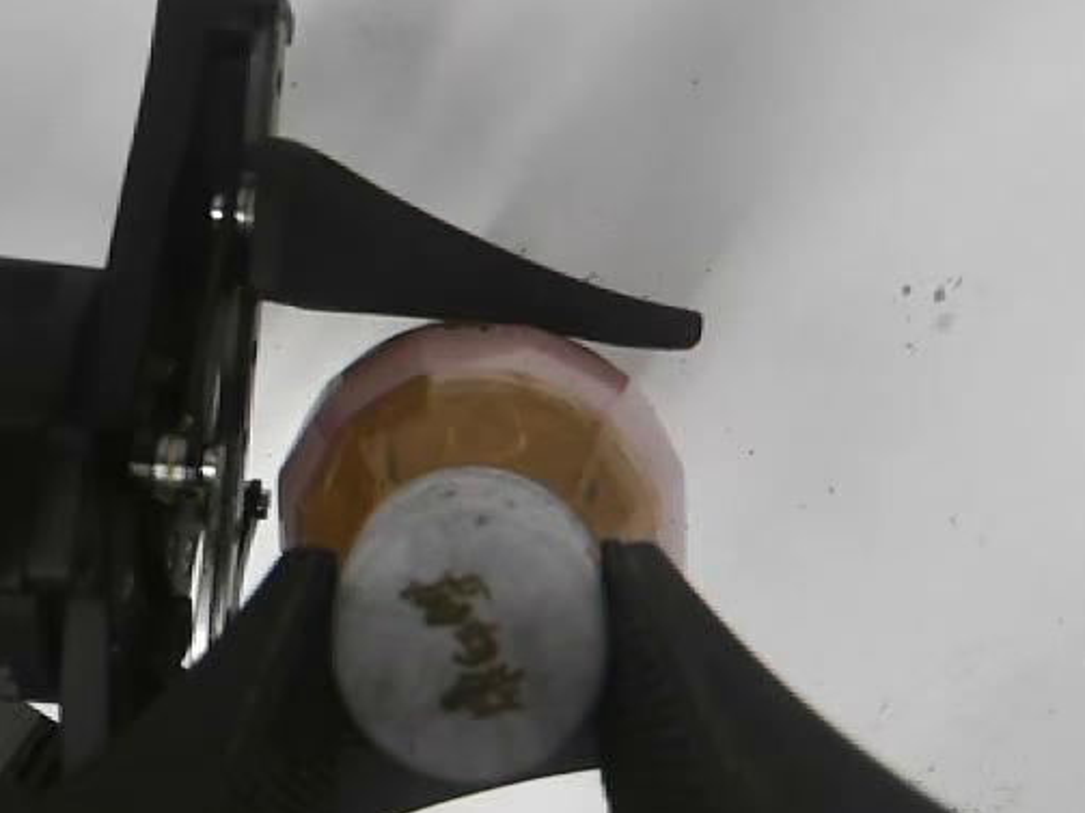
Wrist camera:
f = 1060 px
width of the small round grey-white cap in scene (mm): 28
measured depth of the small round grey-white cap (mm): 105
